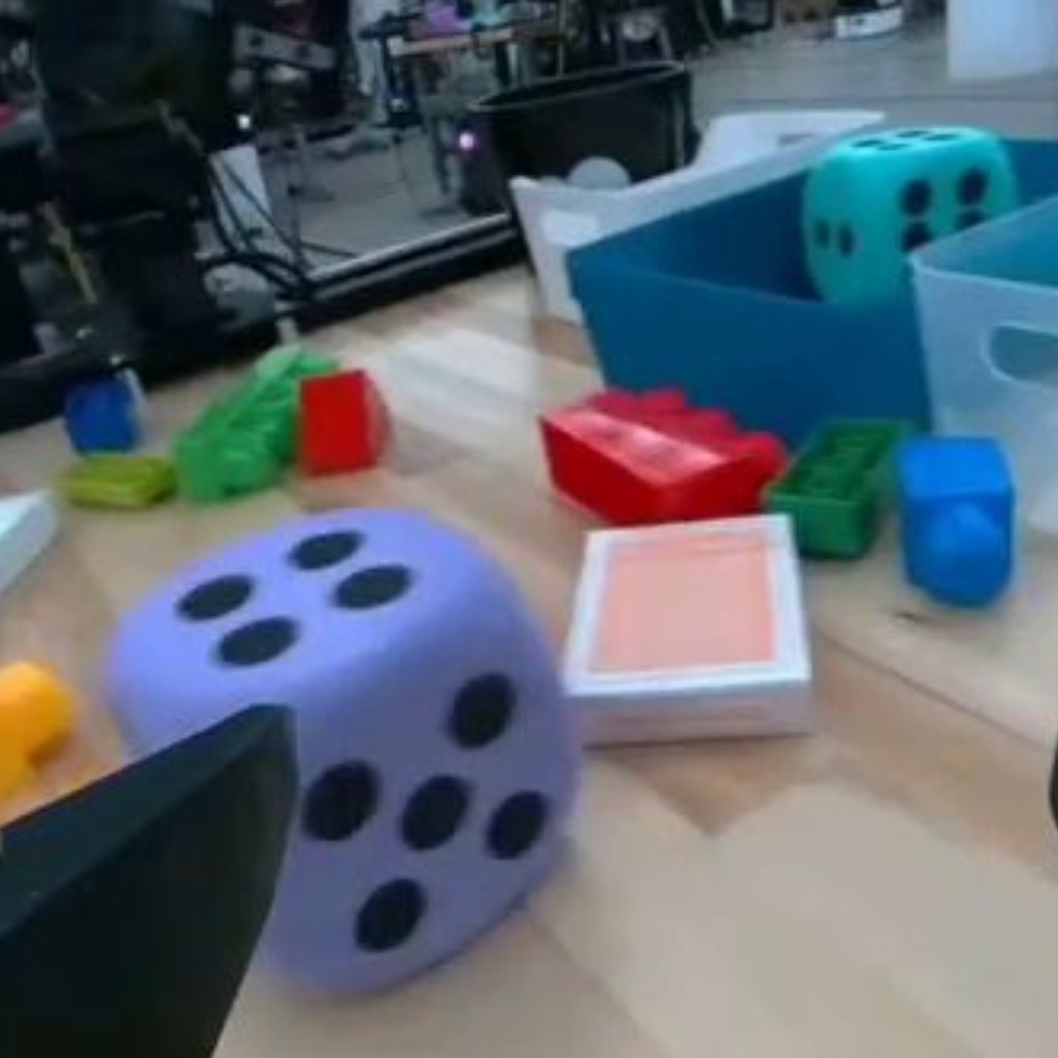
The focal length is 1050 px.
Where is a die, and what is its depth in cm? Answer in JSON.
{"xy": [906, 186], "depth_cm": 48.8}
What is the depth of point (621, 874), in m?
0.24
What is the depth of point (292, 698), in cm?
19.1
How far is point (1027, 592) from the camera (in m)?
0.32
